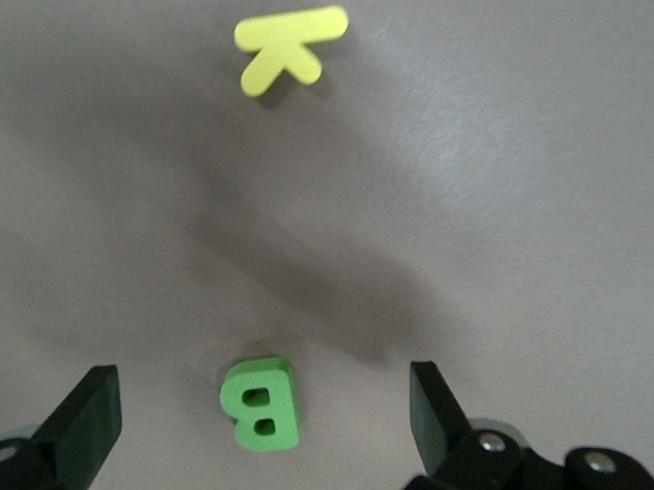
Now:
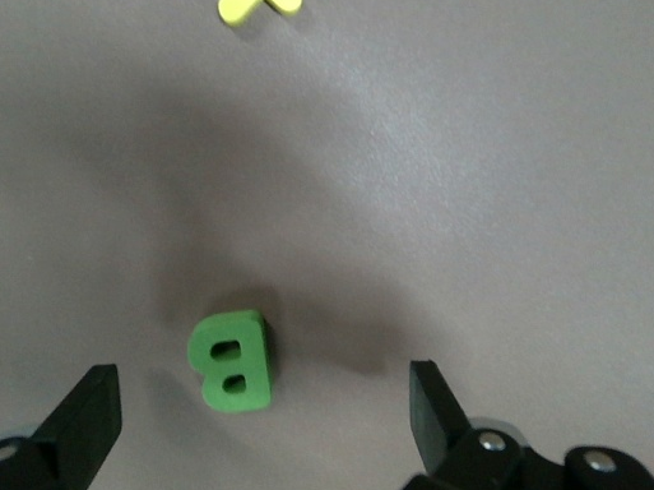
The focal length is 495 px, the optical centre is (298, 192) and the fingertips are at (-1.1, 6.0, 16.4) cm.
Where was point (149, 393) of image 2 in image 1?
[186, 431]
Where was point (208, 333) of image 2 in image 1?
[240, 380]
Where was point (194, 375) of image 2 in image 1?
[228, 418]
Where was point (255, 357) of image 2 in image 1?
[283, 403]
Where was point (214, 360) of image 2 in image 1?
[246, 405]
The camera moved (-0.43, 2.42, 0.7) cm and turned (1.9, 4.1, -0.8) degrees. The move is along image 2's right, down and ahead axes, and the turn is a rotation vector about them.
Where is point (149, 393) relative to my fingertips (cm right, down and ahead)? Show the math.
In image 1: (186, 431)
Lens distortion: small
With the camera's turn undone = (186, 431) rotated by (-1.9, -4.1, 0.8) degrees = (142, 455)
Parallax in y = 455 − 393 = 62 px
Pixels from centre = 455 − 192 = 263 px
Depth = (focal length × move down − pixels from centre × move ahead) ÷ parallax = (495 × 2.42 − 263 × 0.7) ÷ 62 = (1197.9 − 184.1) ÷ 62 = 1013.8 ÷ 62 = 16.4 cm
Right of the camera = (x − centre x) × depth ÷ focal length = (149 − 298) × 16.4 ÷ 495 = -4.9 cm
Down from the camera = (y − centre y) × depth ÷ focal length = (393 − 192) × 16.4 ÷ 495 = 6.7 cm
From the fingertips = (right, down, depth) − fingertips = (-4.9, 6.7, 16.4) − (-1.1, 6.0, 16.4) = (-3.8, 0.7, 0.0) cm
Between the fingers? maybe
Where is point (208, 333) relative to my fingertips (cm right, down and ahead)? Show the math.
In image 1: (240, 380)
Lens distortion: small
With the camera's turn undone = (240, 380) rotated by (-1.9, -4.1, 0.8) degrees = (200, 400)
Parallax in y = 400 − 333 = 67 px
Pixels from centre = 400 − 192 = 208 px
Depth = (focal length × move down − pixels from centre × move ahead) ÷ parallax = (495 × 2.42 − 208 × 0.7) ÷ 67 = (1197.9 − 145.6) ÷ 67 = 1052.3 ÷ 67 = 15.7 cm
Right of the camera = (x − centre x) × depth ÷ focal length = (208 − 298) × 15.7 ÷ 495 = -2.9 cm
Down from the camera = (y − centre y) × depth ÷ focal length = (333 − 192) × 15.7 ÷ 495 = 4.5 cm
From the fingertips = (right, down, depth) − fingertips = (-2.9, 4.5, 15.7) − (-1.1, 6.0, 16.4) = (-1.8, -1.5, -0.7) cm
Between the fingers? maybe
